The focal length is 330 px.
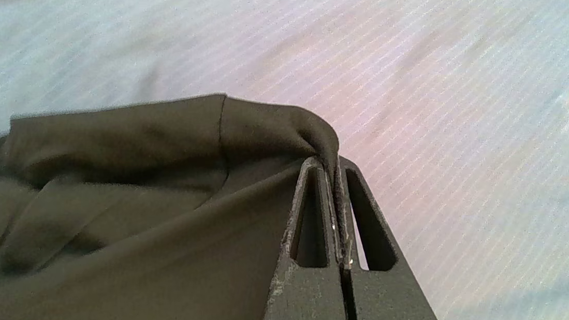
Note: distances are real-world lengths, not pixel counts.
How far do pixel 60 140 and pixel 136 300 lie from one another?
0.293 ft

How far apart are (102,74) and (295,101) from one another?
111 millimetres

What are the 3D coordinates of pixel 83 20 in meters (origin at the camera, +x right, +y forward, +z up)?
(-0.113, 0.193, 0.078)

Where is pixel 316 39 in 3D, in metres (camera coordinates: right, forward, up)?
(0.021, 0.226, 0.081)

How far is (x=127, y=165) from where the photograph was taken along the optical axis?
6.92 inches

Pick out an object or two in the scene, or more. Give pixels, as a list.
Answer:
- black fabric [275,134]

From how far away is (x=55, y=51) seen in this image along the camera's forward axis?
0.18 m

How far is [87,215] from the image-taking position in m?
0.17

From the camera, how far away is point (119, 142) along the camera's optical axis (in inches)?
6.72

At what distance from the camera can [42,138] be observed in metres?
0.17

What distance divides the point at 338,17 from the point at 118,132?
16.0 cm

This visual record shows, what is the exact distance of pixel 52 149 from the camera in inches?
6.56

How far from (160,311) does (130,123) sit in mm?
100

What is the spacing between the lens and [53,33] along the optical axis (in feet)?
0.62

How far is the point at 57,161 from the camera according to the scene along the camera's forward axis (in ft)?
0.55
